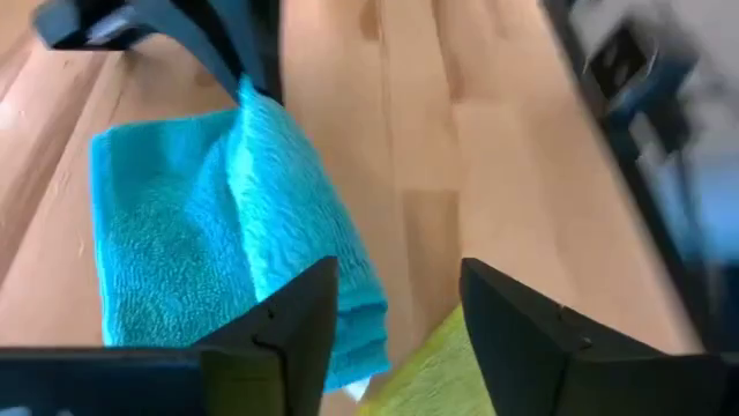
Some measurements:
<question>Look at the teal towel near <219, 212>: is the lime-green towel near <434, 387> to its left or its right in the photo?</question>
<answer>right</answer>
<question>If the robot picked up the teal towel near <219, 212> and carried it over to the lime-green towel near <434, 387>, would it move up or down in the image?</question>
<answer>down</answer>
